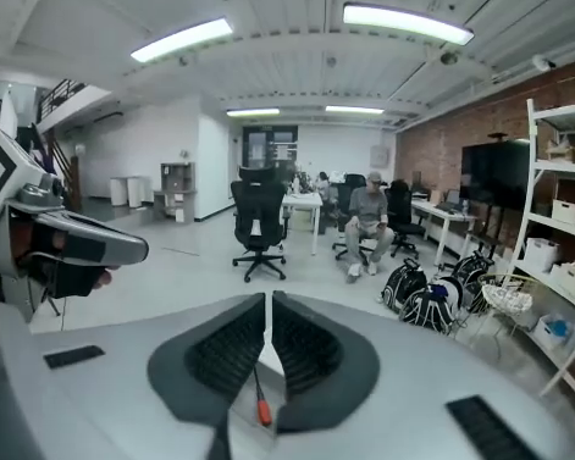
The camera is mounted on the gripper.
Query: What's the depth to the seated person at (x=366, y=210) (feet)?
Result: 6.8 ft.
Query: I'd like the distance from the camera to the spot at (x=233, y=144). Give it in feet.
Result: 13.9 ft.
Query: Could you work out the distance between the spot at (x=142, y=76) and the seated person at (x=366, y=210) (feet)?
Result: 11.9 ft.
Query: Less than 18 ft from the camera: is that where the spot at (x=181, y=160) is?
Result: Yes.
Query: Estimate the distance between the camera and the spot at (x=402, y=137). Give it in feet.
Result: 13.6 ft.
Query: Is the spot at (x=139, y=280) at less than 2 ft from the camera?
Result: No.
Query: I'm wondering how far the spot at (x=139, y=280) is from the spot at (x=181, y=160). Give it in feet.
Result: 8.2 ft.
